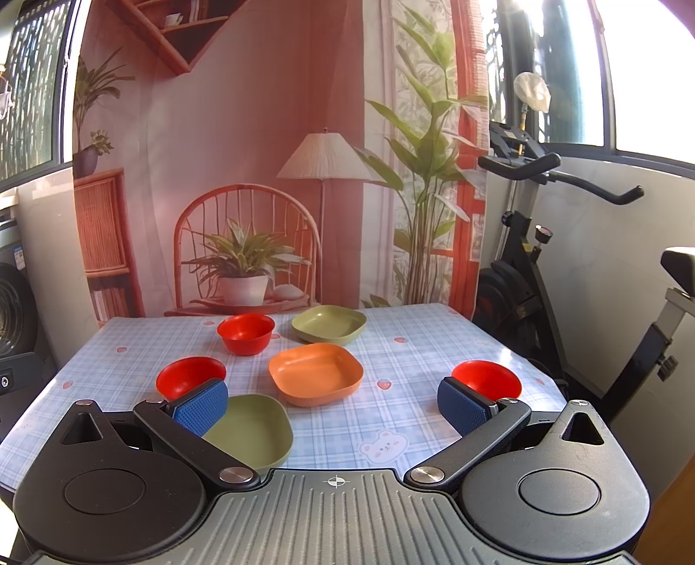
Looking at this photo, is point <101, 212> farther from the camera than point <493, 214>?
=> no
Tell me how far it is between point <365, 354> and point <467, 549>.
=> As the crow flies, point <365, 354> to point <467, 549> is 24.1 inches.
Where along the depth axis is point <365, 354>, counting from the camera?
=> Relative to the camera, point <365, 354> sits at a depth of 25.4 inches.
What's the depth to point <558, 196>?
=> From the viewpoint of this photo, point <558, 196> is 38.9 inches away.
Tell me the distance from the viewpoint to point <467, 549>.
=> The distance from the camera to point <467, 549> is 1.4 inches.
